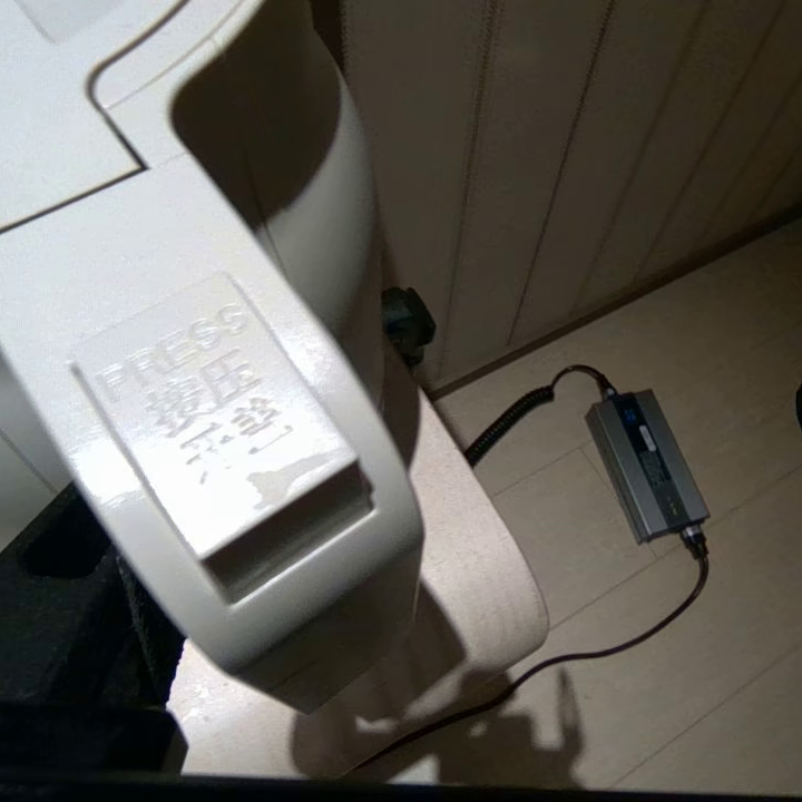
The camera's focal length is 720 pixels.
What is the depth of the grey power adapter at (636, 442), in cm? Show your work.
Physical size ~ 23.0 cm
Endpoints: (615, 393), (675, 532)
Size in the image = sqrt((675 - 615)**2 + (532 - 393)**2) = 151 px
Distance from the camera = focal length * physical size / size in the image = 720 * 23.0 / 151 = 109.7 cm
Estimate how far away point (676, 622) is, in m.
1.02
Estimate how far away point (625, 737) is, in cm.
95.5
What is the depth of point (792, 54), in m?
0.82
